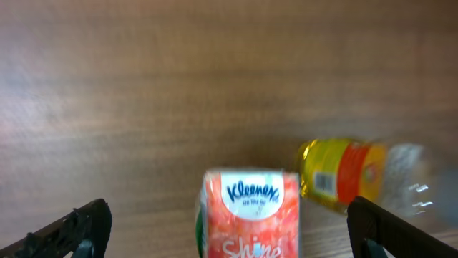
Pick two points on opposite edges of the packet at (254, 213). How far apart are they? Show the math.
Real size ≈ 5.6 cm
Endpoints: (200, 213), (298, 213)
Size in pixels = 298 - 200 = 98 px
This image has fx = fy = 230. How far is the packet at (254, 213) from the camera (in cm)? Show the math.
Distance from the camera = focal length · real size / size in pixels = 230 · 5.6 / 98 = 13.1 cm
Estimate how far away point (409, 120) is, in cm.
27.6
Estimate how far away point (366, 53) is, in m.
0.28
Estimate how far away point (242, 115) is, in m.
0.24
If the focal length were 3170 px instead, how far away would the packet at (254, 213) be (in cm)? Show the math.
Distance from the camera = focal length · real size / size in pixels = 3170 · 5.6 / 98 = 181.1 cm
